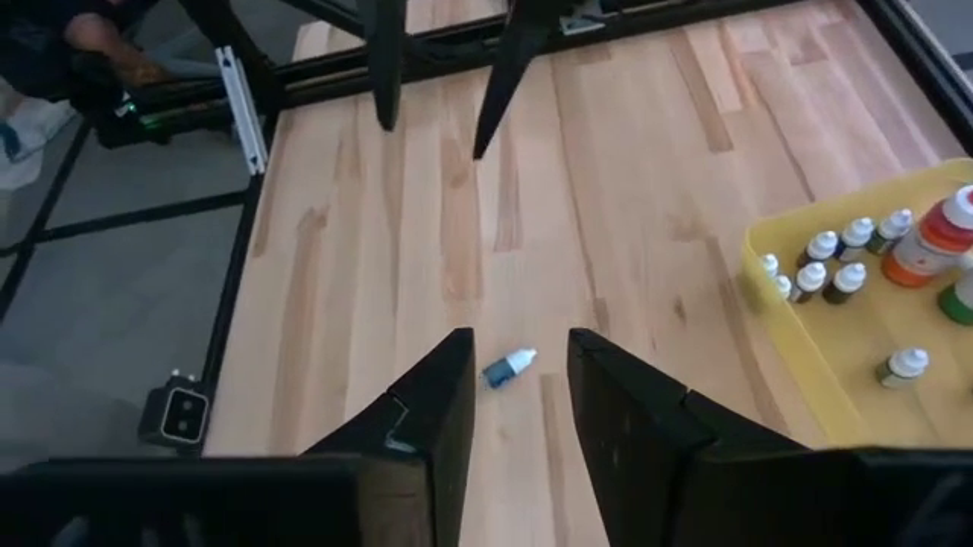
Q1. Along the approach direction, how far is the single bottle at <905, 365> past the fingertips? Answer in centimetres. Digits only.
A1. 19.8

Q2. How far ahead of the fingertips is the white cap at <522, 359>, measured along the gripper's pointing direction? Answer in centimetres. Digits only.
A2. 27.4

Q3. Is the single bottle at <905, 365> leftward or rightward of the gripper?
A3. right

Q4. In the image, to point at the white cap at <522, 359>, up or down for the end effector?
A4. down

